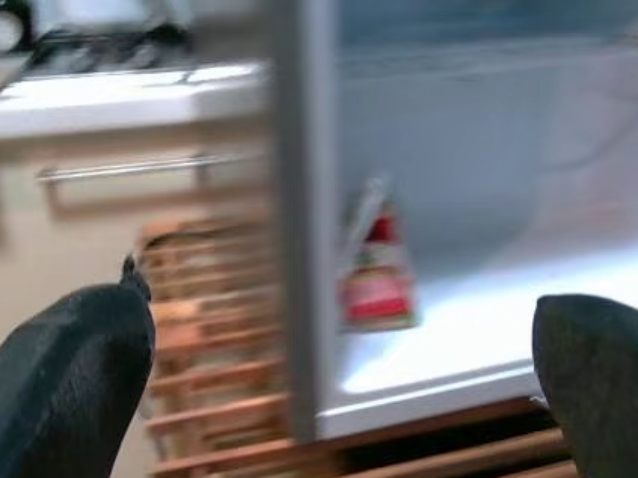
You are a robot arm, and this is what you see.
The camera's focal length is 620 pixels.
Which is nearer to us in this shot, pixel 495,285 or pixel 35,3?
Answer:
pixel 495,285
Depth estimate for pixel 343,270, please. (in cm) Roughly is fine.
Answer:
44 centimeters
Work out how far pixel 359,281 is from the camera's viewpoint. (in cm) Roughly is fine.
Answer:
45 centimeters
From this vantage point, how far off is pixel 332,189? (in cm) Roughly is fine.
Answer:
34 centimeters
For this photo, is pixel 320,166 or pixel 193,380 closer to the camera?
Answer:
pixel 320,166
